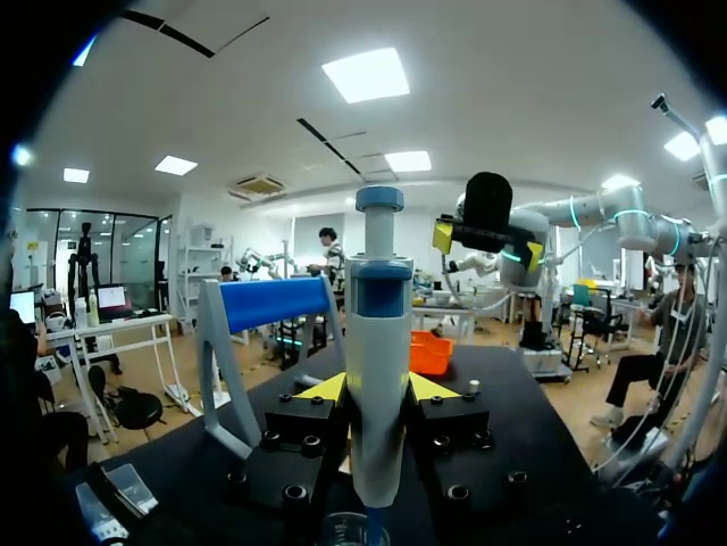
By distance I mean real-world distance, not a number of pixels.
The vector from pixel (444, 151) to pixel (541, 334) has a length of 2539 mm.
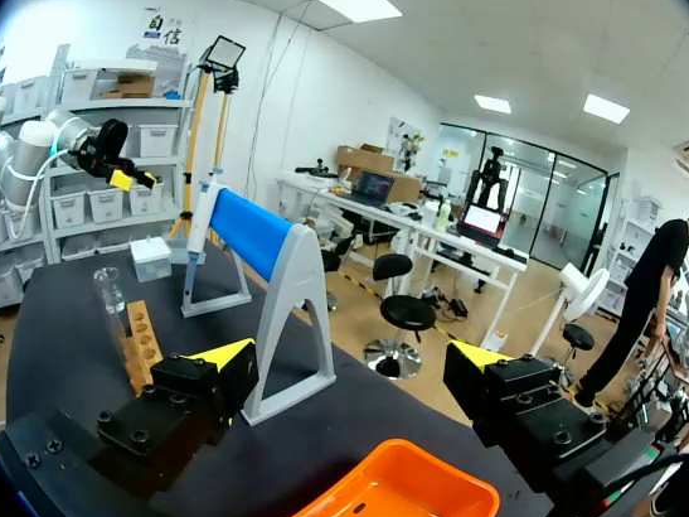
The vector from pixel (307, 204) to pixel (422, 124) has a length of 3201 mm.
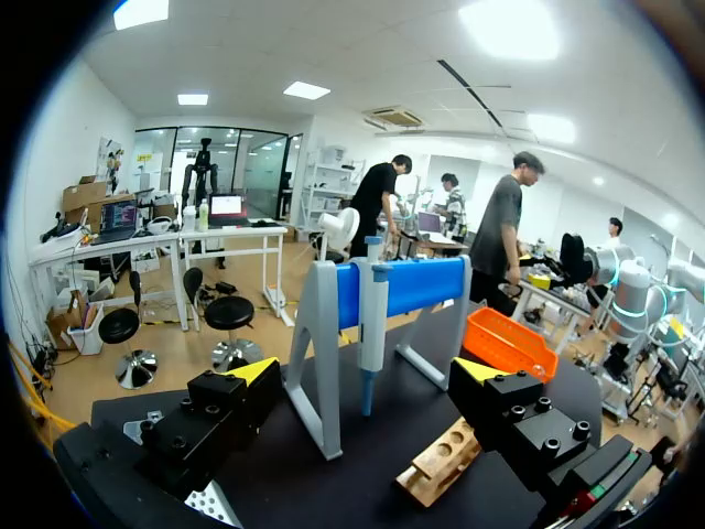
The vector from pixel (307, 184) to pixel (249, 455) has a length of 4738 mm.
